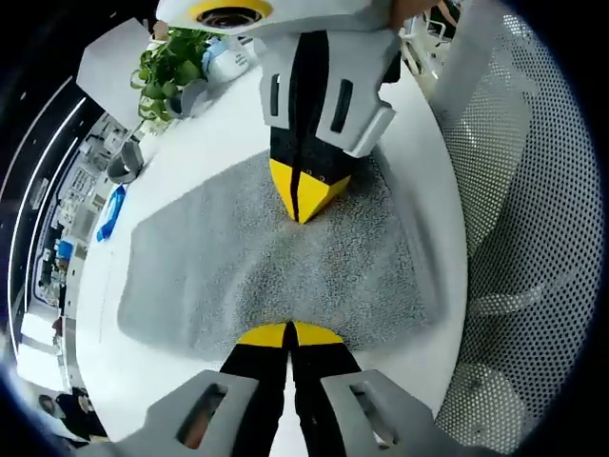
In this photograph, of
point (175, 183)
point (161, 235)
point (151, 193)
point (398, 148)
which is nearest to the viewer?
point (398, 148)

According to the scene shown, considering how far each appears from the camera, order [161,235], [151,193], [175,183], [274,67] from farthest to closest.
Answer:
1. [151,193]
2. [175,183]
3. [161,235]
4. [274,67]

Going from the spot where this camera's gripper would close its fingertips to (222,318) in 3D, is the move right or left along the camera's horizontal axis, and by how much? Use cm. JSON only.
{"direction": "left", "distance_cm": 5.4}

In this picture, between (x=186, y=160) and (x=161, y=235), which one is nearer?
(x=161, y=235)

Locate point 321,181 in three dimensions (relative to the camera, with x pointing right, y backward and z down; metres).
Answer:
(0.014, -0.109, -0.028)

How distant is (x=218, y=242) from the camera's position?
17.1 cm

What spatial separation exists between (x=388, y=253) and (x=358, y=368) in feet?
0.242

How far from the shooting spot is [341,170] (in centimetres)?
10.1

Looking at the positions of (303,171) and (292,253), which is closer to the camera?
(303,171)

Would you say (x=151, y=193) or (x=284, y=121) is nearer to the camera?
(x=284, y=121)

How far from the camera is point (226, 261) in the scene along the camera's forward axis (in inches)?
6.19

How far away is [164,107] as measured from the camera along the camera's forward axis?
42.1cm

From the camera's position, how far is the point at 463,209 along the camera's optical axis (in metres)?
0.110

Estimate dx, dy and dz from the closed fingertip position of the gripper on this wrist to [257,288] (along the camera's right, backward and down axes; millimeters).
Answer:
(-25, -11, -11)

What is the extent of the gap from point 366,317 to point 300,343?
46 millimetres

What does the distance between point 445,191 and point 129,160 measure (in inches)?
25.74

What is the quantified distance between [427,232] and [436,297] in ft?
0.143

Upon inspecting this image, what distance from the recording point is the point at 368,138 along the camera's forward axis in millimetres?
81

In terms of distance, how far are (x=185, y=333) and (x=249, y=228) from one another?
0.117 meters

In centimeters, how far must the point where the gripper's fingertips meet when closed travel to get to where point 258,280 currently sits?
3.2

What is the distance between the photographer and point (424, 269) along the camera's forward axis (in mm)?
107

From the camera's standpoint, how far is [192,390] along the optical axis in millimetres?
44

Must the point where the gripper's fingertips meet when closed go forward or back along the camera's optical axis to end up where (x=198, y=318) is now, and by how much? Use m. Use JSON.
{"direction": "forward", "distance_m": 0.024}

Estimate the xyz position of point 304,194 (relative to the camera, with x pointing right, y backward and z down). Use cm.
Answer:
(0.5, -12.3, -2.3)

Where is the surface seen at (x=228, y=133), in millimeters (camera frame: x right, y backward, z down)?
(-104, -274, -152)

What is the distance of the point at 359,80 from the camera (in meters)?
0.064

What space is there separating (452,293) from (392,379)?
0.064 metres
